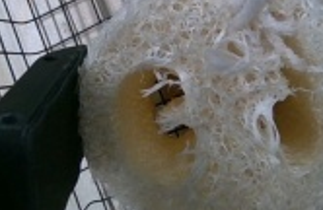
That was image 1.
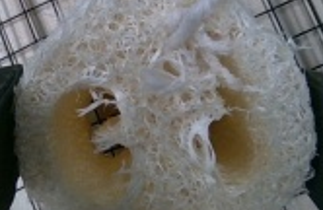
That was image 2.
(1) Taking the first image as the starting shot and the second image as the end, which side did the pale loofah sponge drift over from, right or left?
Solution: right
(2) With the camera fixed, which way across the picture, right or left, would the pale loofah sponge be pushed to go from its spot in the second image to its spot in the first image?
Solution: right
